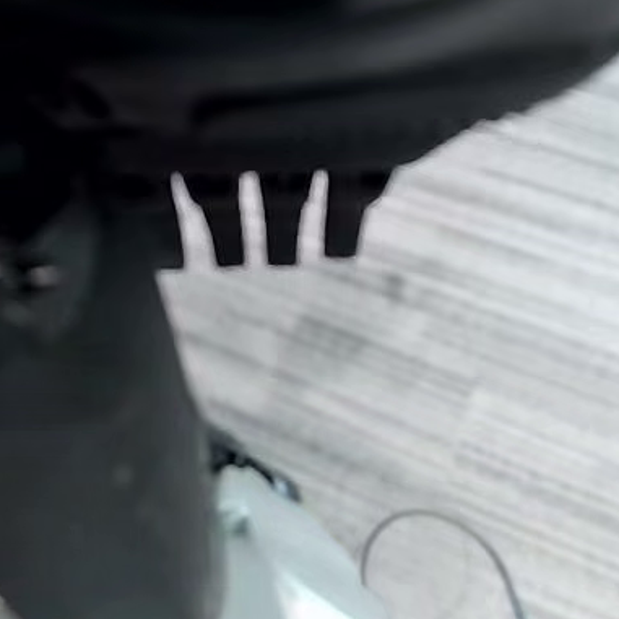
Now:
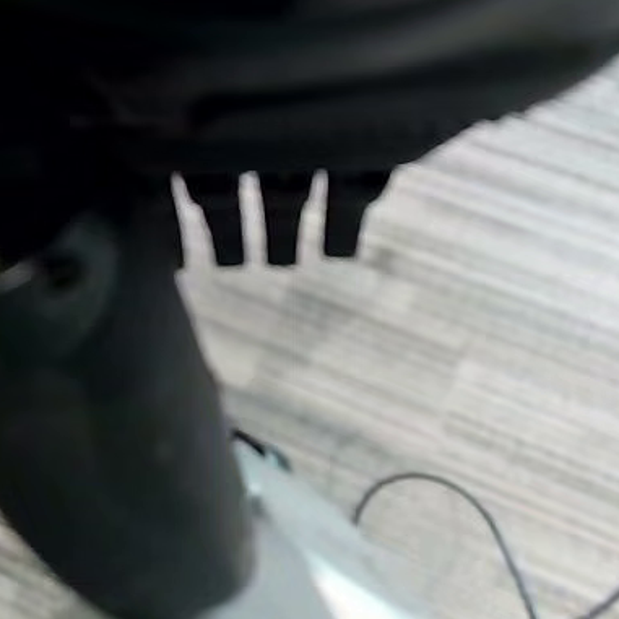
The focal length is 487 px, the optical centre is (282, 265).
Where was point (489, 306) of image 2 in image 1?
[503, 334]
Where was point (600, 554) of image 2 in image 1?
[617, 591]
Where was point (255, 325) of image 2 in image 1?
[268, 352]
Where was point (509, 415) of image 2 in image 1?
[523, 446]
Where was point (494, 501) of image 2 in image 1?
[508, 534]
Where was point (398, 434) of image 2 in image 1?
[410, 463]
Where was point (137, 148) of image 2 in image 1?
on the gripper
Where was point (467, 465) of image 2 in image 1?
[480, 497]
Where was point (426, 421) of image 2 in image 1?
[438, 451]
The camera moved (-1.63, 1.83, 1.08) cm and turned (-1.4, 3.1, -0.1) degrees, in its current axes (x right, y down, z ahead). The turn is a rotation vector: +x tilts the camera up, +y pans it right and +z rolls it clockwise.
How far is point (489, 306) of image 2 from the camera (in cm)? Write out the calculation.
In image 1: (503, 334)
Lens distortion: small
With the camera's turn undone = (503, 334) rotated by (1.4, -3.1, 0.1) degrees = (471, 321)
Disparity in x = 471 - 489 = -18 px
Pixels from centre = 471 - 282 = 189 px
Depth = (focal length * move right - pixels from centre * move ahead) / disparity = (487 * (-1.63) - 189 * 1.08) / (-18) = (-793.81 - 204.12) / (-18) = -997.93 / (-18) = 55.4 cm
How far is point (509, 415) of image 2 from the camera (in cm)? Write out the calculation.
In image 1: (523, 446)
Lens distortion: small
With the camera's turn undone = (523, 446) rotated by (1.4, -3.1, 0.1) degrees = (489, 429)
Disparity in x = 489 - 509 = -20 px
Pixels from centre = 489 - 282 = 207 px
Depth = (focal length * move right - pixels from centre * move ahead) / disparity = (487 * (-1.63) - 207 * 1.08) / (-20) = (-793.81 - 223.56) / (-20) = -1017.37 / (-20) = 50.9 cm
